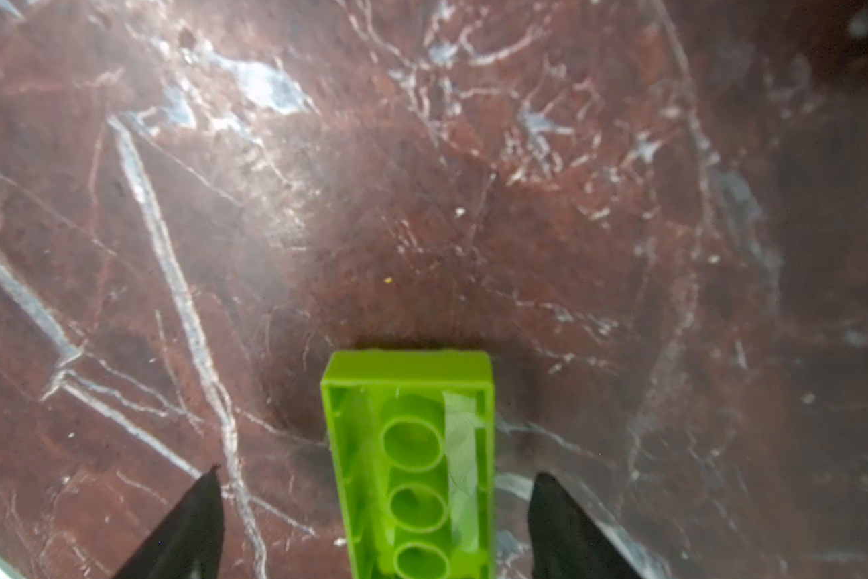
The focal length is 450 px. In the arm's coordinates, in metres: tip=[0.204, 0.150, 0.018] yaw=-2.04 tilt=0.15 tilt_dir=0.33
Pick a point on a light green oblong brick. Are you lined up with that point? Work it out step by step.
Light green oblong brick: at (407, 490)
Going straight down, the gripper lands at: (377, 483)
Error right in the image ≈ 0.007 m
Error up in the image ≈ -0.002 m
Image right, in the arm's axes = (cos(yaw), sin(yaw)) = (cos(-2.04), sin(-2.04)) = (-0.452, -0.892)
Image up, in the arm's axes = (-sin(yaw), cos(yaw)) = (0.892, -0.452)
Move = error right × image right + error up × image up = 0.007 × (-0.452, -0.892) + (-0.002) × (0.892, -0.452) = (-0.005, -0.005) m
Target = tip + move = (0.204, 0.150) + (-0.005, -0.005) = (0.199, 0.145) m
Distance to move = √((-0.005)² + (-0.005)²) = 0.007 m
Lined up (within 0.02 m)? 0.007 < 0.02, so yes
